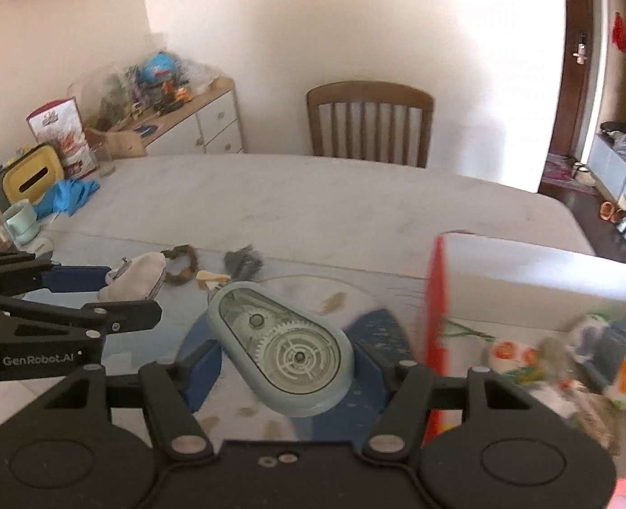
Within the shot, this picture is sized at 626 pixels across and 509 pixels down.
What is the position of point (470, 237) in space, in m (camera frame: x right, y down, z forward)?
(0.140, -0.016, 0.276)

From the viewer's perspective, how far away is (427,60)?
1.00 meters

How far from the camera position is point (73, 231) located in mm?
536

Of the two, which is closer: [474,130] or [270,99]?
[474,130]

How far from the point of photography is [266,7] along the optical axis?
981 mm

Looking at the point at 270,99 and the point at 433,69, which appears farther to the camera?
the point at 270,99

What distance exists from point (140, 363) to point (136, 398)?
28.7 cm

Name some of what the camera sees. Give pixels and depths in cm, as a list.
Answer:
- table (296, 197): 54.2 cm
- pale green correction tape dispenser (282, 345): 13.6 cm
- wooden chair (370, 123): 116.4 cm
- yellow tissue box (33, 178): 58.7 cm
- mint cup (21, 219): 49.2 cm

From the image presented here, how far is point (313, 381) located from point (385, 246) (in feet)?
1.10

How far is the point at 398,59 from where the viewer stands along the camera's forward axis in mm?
1024

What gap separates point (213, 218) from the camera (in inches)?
20.23

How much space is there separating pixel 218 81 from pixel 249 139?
0.30 meters

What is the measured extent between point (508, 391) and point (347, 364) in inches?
2.62

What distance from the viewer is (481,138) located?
1.13 meters

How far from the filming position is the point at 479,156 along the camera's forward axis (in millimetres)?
1180

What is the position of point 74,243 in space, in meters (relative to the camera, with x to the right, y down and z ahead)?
(-0.434, -0.025, 0.501)

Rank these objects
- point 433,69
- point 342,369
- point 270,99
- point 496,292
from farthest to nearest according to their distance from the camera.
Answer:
point 270,99 → point 433,69 → point 496,292 → point 342,369

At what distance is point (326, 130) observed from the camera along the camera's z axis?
1196mm
